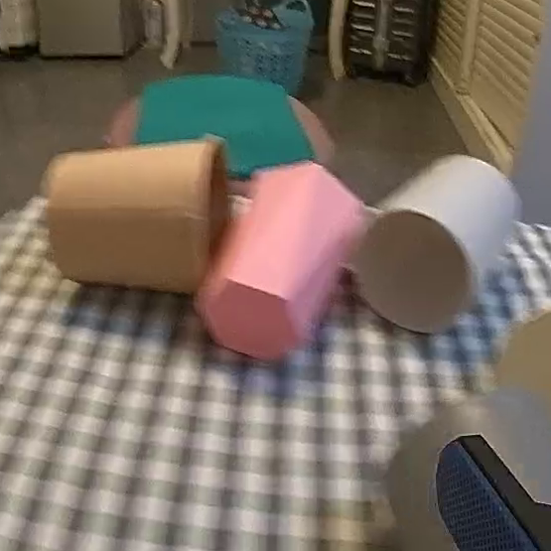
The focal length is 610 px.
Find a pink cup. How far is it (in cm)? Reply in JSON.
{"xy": [268, 286], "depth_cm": 27.1}
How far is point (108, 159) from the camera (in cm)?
31.5
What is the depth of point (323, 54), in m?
2.533
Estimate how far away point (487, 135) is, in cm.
158.5
